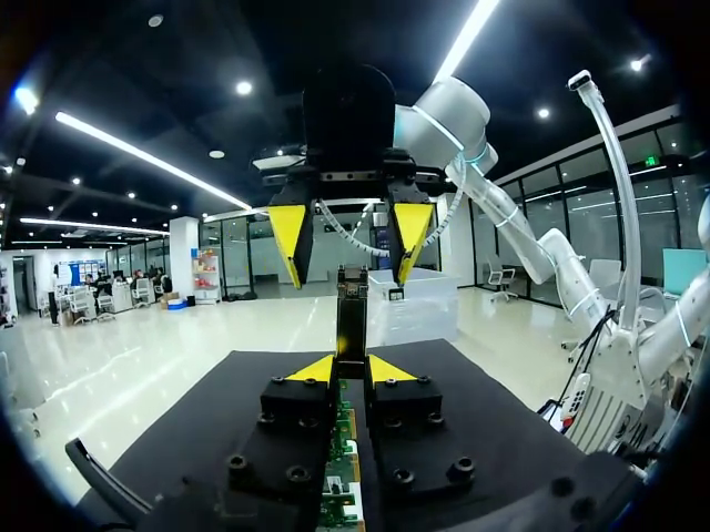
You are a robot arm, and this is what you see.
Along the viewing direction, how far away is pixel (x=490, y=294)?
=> About 4.85 m from the camera.
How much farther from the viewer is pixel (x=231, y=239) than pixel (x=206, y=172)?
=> Looks like 2.19 m.
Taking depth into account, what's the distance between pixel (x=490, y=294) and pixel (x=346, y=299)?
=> Roughly 5.72 m in a straight line.
